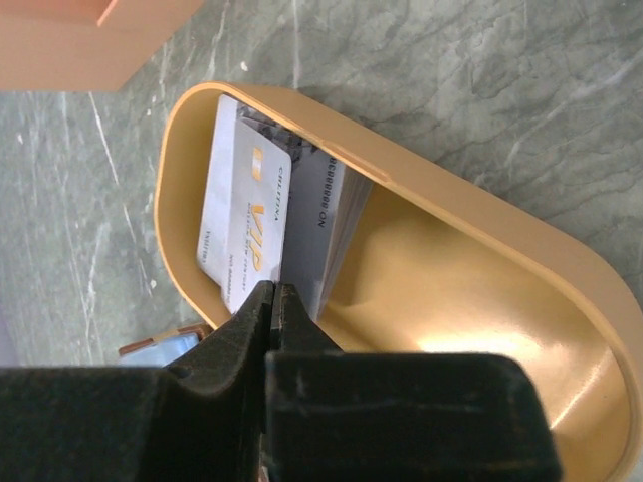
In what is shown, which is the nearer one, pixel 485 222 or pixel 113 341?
pixel 485 222

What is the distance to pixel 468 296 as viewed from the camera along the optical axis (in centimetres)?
15.8

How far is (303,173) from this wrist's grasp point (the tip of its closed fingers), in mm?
44

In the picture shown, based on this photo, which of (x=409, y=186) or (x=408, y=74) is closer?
(x=409, y=186)

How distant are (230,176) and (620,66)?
0.132 metres

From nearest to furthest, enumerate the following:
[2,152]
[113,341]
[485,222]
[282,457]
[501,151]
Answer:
[282,457], [485,222], [501,151], [113,341], [2,152]

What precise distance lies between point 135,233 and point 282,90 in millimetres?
195

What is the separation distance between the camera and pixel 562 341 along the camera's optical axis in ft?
0.461

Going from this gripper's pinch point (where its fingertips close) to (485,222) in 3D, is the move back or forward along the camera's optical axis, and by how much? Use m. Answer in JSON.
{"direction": "back", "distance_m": 0.034}

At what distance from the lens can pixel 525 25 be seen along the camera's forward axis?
0.131 metres

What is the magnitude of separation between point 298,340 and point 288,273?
8.3 centimetres

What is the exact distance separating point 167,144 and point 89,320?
0.985 feet

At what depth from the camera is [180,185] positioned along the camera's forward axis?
0.201 meters

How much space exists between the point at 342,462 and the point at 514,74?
0.453ft

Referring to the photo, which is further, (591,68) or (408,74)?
(408,74)

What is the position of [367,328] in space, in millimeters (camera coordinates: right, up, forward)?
(19, -38, 189)

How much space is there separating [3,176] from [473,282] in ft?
1.833

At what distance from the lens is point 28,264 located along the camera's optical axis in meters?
0.504

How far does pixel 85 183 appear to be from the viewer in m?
0.350

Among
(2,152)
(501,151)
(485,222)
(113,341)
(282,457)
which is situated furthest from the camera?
(2,152)

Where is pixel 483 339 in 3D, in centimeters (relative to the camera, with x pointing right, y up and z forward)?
(5.7, -3.5, 15.8)

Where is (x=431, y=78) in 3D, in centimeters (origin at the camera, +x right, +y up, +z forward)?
(3.8, 5.6, 15.2)

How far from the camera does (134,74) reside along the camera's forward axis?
10.57 inches

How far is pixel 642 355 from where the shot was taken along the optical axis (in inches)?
4.16

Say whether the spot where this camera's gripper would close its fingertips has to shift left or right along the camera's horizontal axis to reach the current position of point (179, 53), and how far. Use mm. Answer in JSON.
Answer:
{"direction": "left", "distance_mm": 64}

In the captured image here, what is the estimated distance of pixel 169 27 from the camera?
227mm

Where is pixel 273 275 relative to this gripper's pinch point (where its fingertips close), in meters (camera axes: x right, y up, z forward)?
(-0.004, 0.005, 0.019)
